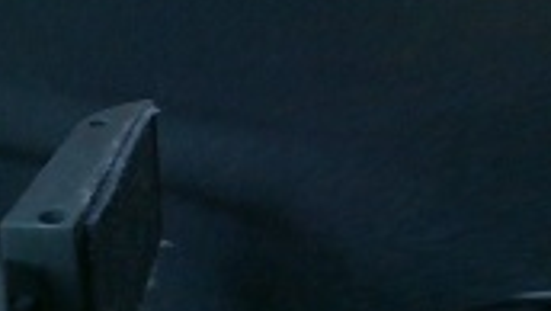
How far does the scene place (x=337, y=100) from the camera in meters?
0.162

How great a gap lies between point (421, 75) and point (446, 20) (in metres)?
0.017

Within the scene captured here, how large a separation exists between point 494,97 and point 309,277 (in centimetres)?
5.3

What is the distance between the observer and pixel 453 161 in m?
0.138

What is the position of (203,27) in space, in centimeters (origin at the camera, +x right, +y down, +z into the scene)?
(-1.9, -3.3, 17.9)

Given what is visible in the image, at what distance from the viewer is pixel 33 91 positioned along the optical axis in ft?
0.576

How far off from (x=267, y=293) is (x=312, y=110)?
46mm

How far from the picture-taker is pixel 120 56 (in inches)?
7.04

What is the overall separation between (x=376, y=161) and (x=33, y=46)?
9.5 centimetres

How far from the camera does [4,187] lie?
6.54 inches

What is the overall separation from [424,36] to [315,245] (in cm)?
5.9

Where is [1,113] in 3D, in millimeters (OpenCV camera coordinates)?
(-68, -10, 173)

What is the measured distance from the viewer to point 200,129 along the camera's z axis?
16.5cm

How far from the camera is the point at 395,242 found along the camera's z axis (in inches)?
5.20

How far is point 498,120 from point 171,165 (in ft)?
0.239

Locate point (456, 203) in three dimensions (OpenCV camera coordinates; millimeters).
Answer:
(34, 9, 131)

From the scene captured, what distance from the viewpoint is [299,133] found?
0.160 metres

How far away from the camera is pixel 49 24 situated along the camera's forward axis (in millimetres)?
183
